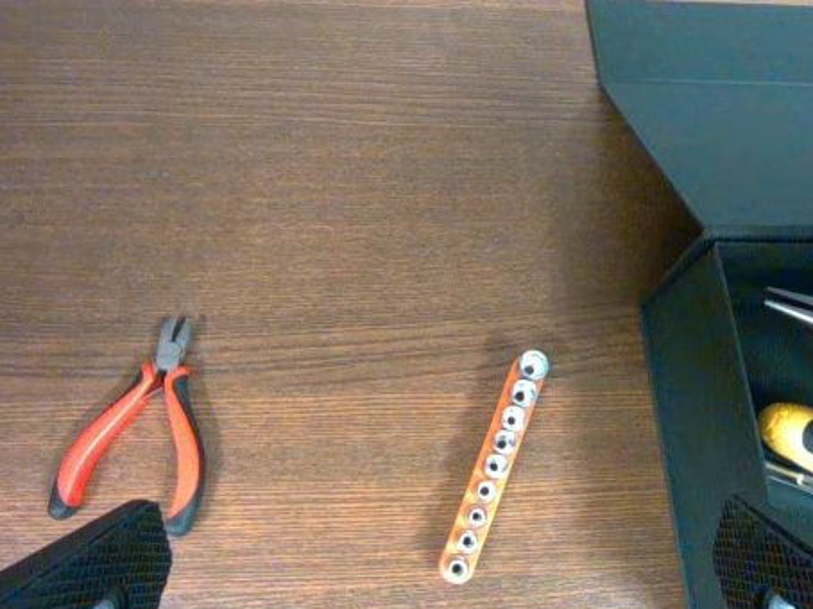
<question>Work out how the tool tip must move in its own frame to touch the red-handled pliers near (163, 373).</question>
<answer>0.144 meters to the left, then 0.081 meters down, then 0.183 meters forward</answer>
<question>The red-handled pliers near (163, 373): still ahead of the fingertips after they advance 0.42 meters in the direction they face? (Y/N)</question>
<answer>N</answer>
